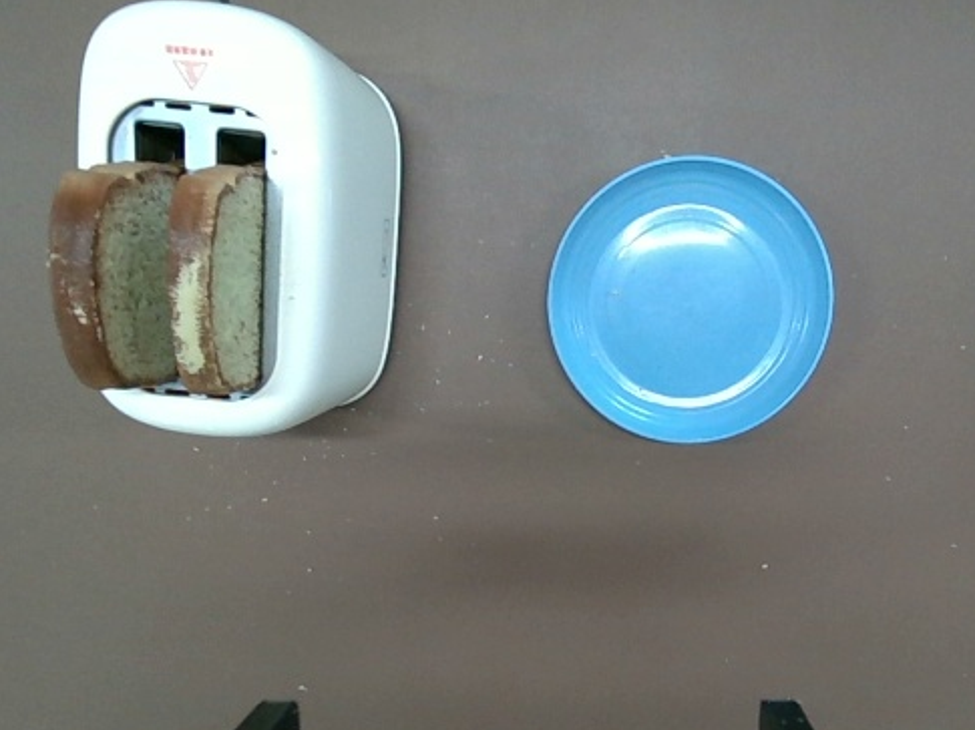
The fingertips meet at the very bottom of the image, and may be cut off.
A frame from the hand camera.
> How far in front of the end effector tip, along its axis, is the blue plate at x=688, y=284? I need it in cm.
40.4 centimeters.
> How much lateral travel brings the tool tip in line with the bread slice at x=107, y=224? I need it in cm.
19.6 centimeters left.
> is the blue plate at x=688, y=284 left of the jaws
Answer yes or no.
No.
